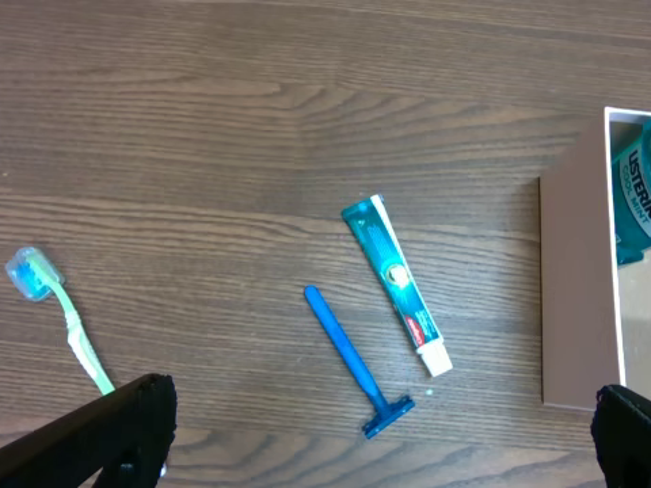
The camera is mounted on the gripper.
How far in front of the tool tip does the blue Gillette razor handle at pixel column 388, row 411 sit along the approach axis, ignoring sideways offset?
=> 14.9 cm or so.
